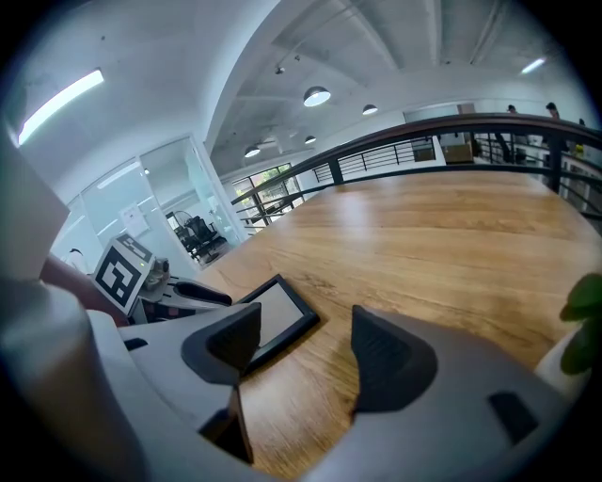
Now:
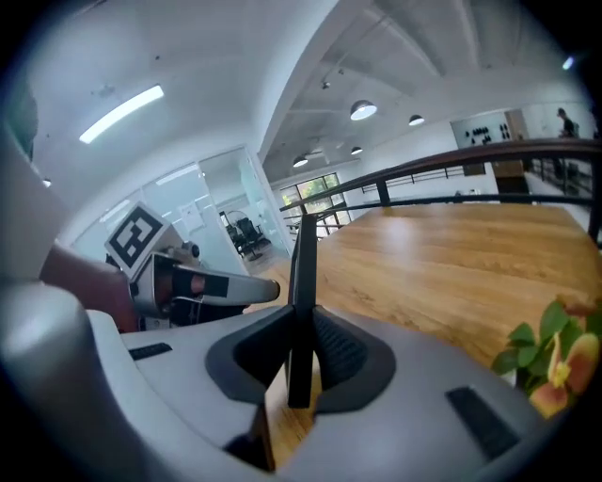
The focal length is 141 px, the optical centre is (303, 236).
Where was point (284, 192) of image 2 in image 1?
[238, 186]
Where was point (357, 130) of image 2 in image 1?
[311, 119]
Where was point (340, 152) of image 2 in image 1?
[293, 141]
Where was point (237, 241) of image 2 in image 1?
[190, 243]
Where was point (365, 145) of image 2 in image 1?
[319, 134]
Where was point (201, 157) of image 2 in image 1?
[143, 151]
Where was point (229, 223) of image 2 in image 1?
[180, 224]
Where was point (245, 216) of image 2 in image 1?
[195, 214]
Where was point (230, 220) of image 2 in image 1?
[181, 221]
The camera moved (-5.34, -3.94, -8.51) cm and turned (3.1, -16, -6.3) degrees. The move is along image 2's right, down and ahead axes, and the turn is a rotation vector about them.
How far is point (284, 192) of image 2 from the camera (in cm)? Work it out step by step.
Match in image 1: (238, 186)
Lens distortion: small
With the camera's turn undone = (238, 186) rotated by (-3.1, 16, 6.3) degrees = (287, 194)
Shift in x = 287 - 284 = 3 px, too small to triangulate
Depth by eye ~ 516.0 cm
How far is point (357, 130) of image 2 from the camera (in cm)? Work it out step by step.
Match in image 1: (311, 119)
Lens distortion: too large to triangulate
Depth by eye ~ 459.6 cm
